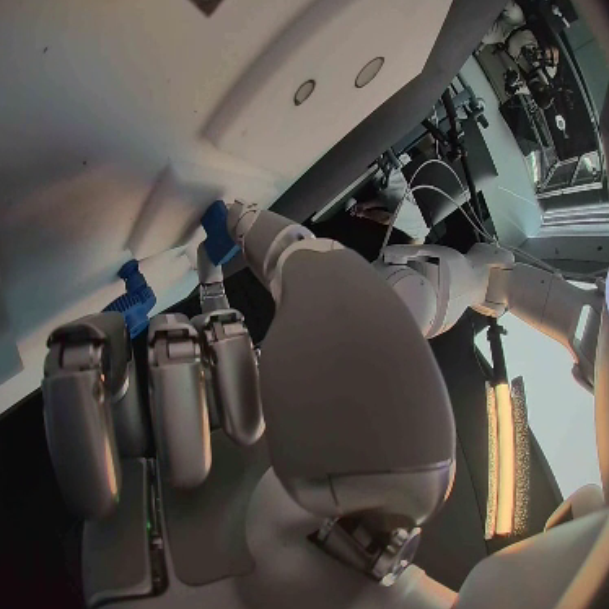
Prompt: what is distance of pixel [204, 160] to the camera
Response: 3.3 inches.

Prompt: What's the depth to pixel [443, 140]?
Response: 23.9 inches.

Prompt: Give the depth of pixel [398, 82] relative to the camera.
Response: 5.4 inches.

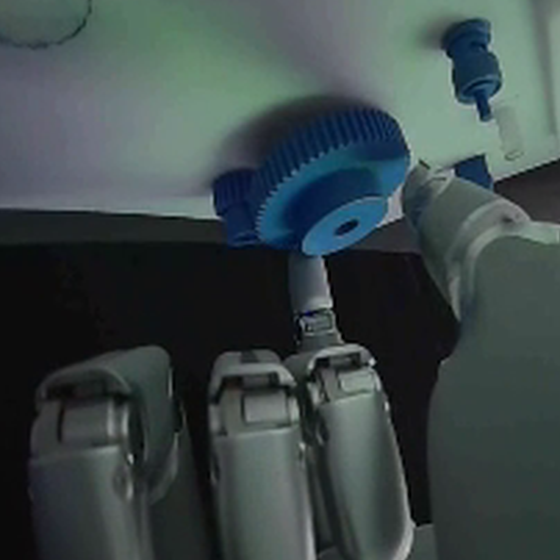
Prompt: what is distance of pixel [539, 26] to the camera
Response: 3.0 inches.

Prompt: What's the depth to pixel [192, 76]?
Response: 3.7 inches.

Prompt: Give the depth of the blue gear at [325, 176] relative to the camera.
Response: 4.7 inches.

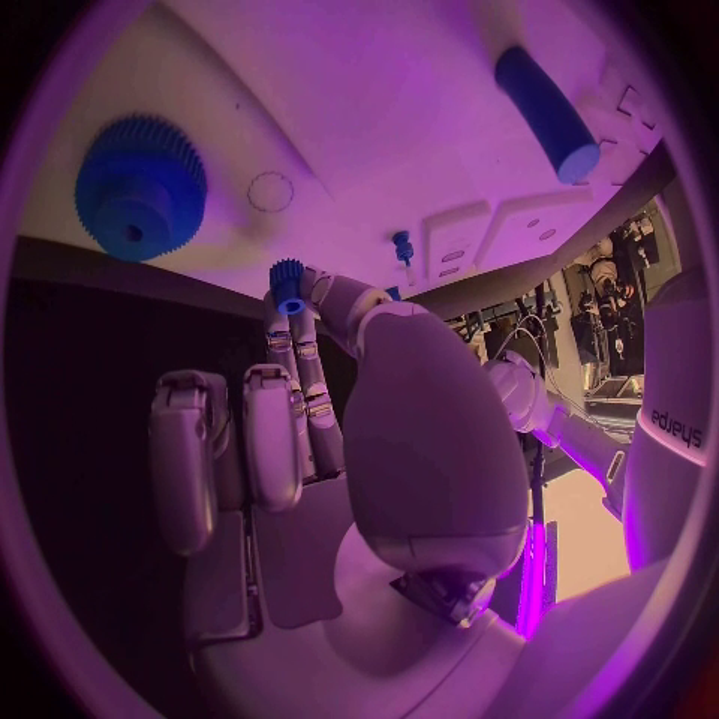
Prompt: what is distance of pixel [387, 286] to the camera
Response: 9.6 inches.

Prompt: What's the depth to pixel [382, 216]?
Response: 4.8 inches.

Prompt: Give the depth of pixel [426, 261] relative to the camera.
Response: 7.5 inches.

